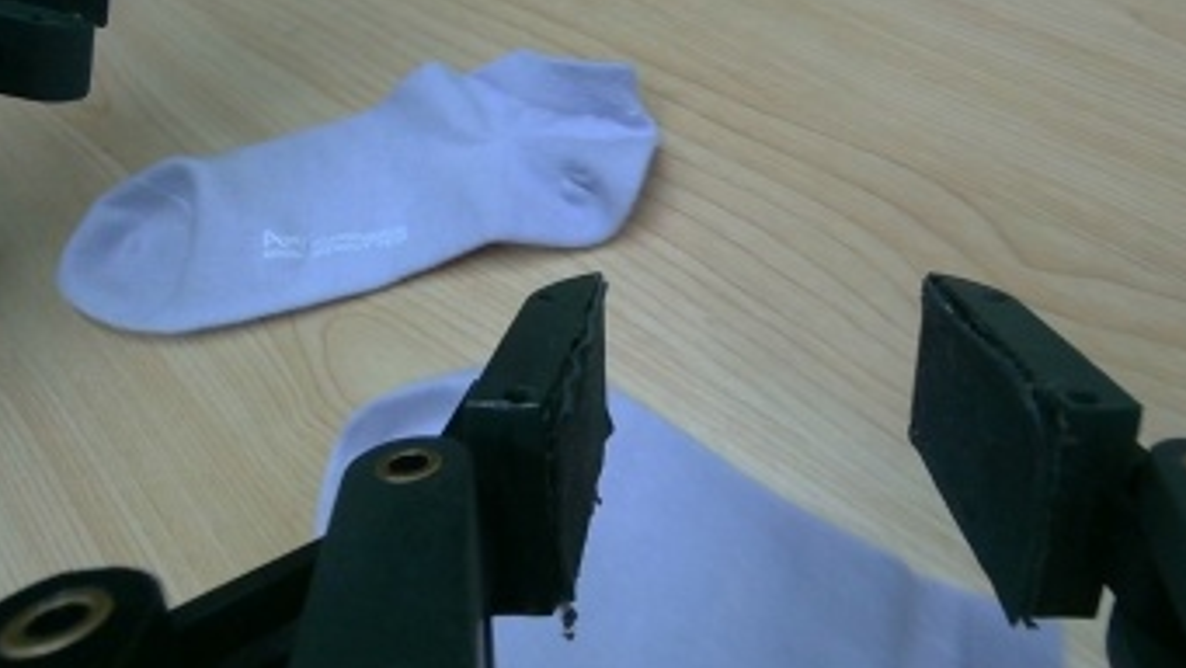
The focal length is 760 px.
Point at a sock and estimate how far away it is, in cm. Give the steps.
Position in the image: (502, 154)
Opposite edges: (64, 253), (651, 124)
Apparent size = sqrt((651 - 64)^2 + (253 - 124)^2) = 601 px
True size ≈ 18.6 cm
Depth = focal length * true size / apparent size = 760 * 18.6 / 601 = 23.5 cm
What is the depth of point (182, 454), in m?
0.193
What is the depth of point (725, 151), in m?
0.229
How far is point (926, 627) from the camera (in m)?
0.140
